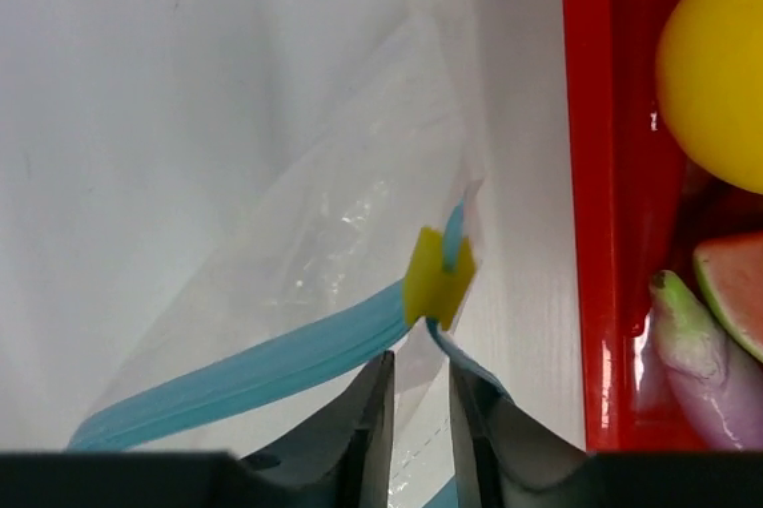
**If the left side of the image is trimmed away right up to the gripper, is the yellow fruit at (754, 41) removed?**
no

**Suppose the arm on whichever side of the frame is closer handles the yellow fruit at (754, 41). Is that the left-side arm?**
no

